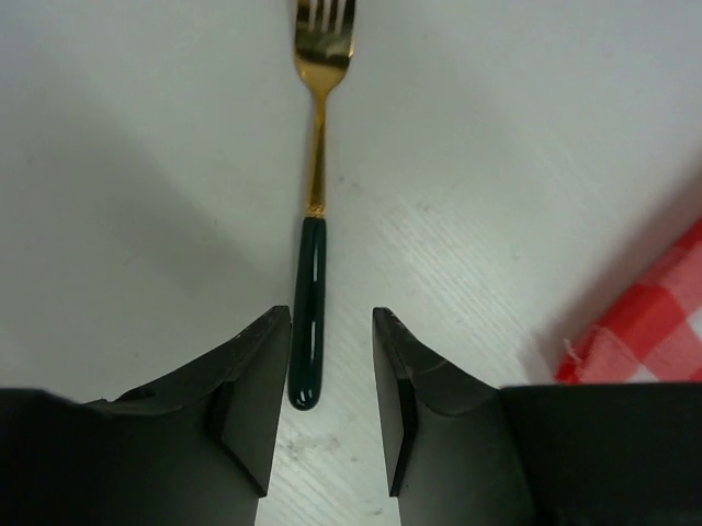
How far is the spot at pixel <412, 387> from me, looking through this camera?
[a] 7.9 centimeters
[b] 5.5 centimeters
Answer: a
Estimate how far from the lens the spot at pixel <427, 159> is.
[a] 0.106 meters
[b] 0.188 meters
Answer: b
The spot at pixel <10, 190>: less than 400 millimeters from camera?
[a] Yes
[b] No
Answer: a
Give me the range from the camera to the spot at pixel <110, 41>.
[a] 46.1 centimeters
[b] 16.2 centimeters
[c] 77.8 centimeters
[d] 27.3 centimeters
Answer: b
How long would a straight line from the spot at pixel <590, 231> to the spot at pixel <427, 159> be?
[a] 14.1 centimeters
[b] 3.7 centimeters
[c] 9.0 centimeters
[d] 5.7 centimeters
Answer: c
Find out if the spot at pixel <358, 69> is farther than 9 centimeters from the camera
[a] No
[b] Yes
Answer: b
